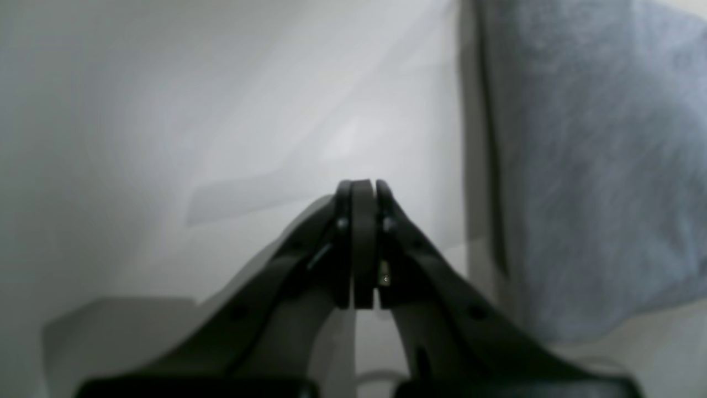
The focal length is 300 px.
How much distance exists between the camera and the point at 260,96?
0.399ft

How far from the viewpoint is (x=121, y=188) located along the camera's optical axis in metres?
0.110

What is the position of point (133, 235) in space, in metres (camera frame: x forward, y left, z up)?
(0.110, 0.083, -0.012)

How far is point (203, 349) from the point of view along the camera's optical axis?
5.3cm

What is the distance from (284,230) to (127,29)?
3.81 inches

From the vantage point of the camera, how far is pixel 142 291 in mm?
110

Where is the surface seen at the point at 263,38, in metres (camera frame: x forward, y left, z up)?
(0.123, 0.039, 0.067)

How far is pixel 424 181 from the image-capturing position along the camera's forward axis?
0.443 feet

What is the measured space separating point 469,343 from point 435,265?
0.91 inches

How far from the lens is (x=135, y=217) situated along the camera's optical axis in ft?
0.363

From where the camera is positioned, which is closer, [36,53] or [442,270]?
[442,270]

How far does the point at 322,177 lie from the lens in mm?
125

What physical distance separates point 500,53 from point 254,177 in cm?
12.6

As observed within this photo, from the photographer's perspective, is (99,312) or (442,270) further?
(99,312)

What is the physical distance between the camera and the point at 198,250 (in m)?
0.115

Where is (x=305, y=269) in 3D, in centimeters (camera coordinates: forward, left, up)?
(7.6, 1.4, -1.7)

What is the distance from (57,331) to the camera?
10.5 cm

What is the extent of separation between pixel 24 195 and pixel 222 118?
0.238 feet

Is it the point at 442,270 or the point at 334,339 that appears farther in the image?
the point at 334,339

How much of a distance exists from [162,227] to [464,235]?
12.5cm

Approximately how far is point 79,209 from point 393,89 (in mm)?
130
